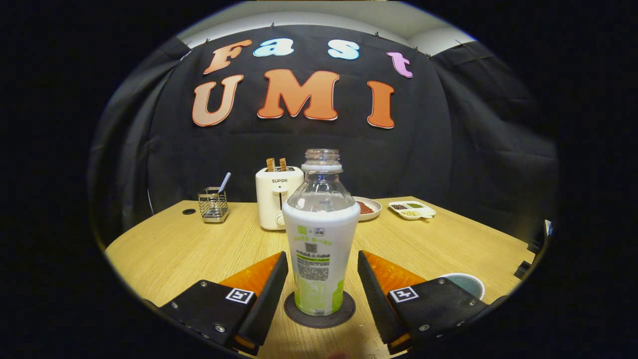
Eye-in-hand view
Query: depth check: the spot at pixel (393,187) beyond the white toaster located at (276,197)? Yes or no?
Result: yes
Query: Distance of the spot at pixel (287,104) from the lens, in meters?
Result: 0.588 meters
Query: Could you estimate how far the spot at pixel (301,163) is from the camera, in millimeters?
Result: 657 millimeters
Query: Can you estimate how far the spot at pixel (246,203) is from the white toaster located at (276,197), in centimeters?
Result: 29.1 centimeters
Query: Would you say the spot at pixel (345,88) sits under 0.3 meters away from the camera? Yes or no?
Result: no
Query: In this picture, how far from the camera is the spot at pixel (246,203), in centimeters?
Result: 56.4 centimeters
